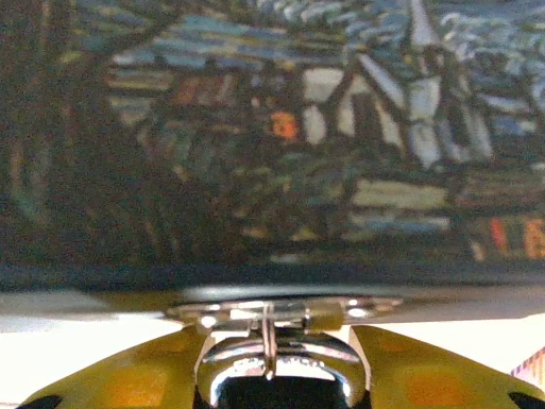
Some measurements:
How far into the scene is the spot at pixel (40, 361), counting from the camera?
296mm

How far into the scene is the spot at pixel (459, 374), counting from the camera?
69mm

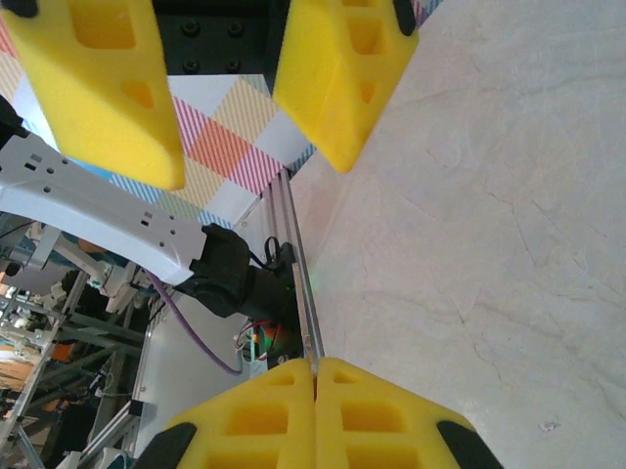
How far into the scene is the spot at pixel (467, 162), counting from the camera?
369mm

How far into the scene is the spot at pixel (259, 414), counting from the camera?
72mm

